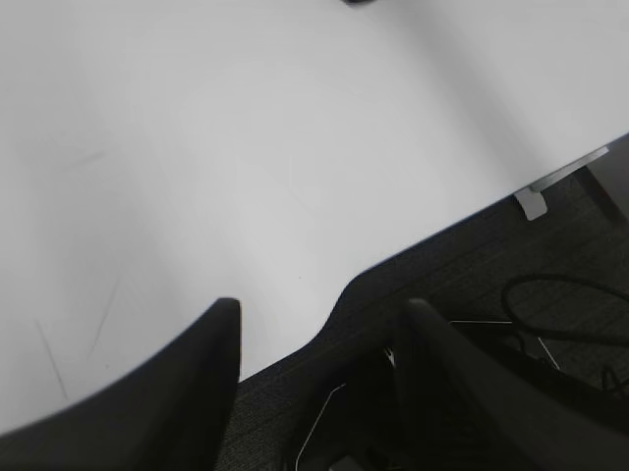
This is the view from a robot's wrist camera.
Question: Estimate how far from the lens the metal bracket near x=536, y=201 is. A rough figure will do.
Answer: 45 inches

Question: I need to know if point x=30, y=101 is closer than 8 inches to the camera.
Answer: no

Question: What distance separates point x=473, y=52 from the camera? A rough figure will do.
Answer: 16 inches

